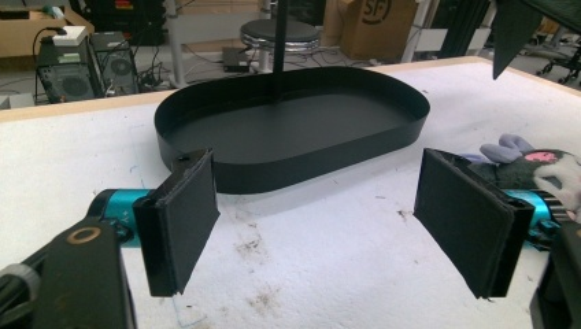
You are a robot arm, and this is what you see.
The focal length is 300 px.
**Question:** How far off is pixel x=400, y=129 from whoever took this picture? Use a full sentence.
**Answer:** Pixel x=400, y=129 lies at roughly 0.280 metres from the camera.

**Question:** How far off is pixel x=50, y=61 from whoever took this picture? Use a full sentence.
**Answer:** Pixel x=50, y=61 lies at roughly 1.114 metres from the camera.

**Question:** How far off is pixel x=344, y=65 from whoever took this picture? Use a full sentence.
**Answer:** Pixel x=344, y=65 lies at roughly 2.440 metres from the camera.

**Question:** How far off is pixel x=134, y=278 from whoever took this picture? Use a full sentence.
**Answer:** Pixel x=134, y=278 lies at roughly 0.167 metres from the camera.

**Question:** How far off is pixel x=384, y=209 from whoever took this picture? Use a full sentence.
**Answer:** Pixel x=384, y=209 lies at roughly 0.231 metres from the camera.

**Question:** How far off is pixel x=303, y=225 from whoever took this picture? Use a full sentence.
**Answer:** Pixel x=303, y=225 lies at roughly 0.210 metres from the camera.

